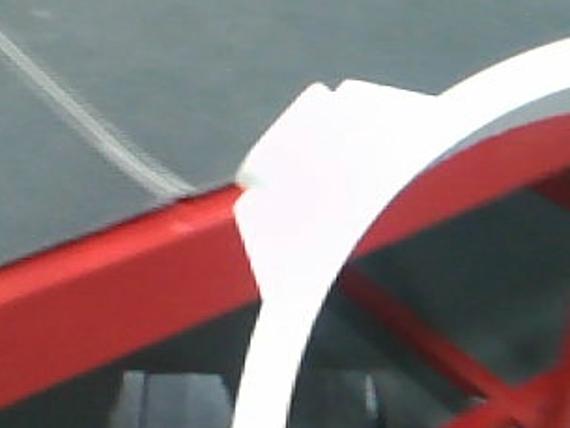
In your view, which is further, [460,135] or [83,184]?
[83,184]

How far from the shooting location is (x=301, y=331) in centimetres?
13.2

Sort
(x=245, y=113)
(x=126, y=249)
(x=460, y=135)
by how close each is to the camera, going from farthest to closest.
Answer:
1. (x=245, y=113)
2. (x=126, y=249)
3. (x=460, y=135)

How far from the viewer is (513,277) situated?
1864 mm

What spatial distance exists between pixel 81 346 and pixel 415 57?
0.498 meters

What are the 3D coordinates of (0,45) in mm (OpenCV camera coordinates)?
(-294, -174, 959)

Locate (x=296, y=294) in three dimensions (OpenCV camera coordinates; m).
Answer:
(0.002, 0.012, 0.138)

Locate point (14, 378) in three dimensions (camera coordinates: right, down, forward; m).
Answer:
(-0.179, 0.109, 0.616)

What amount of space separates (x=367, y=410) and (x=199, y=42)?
895mm

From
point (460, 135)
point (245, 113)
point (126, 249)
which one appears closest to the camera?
point (460, 135)

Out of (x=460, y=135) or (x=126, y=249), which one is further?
(x=126, y=249)

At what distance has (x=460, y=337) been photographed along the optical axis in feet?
5.614

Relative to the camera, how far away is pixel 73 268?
1.953 ft

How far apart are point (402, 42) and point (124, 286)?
496 millimetres

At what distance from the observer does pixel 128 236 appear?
0.642m

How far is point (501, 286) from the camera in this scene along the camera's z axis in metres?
1.840

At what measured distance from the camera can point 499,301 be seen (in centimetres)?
180.1

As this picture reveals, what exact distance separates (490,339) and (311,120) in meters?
1.601

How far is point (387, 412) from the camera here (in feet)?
0.352

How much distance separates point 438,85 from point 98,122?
0.323 m

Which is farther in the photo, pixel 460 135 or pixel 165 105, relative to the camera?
pixel 165 105

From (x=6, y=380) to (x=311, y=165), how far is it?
19.85 inches

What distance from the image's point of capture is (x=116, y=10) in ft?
3.442
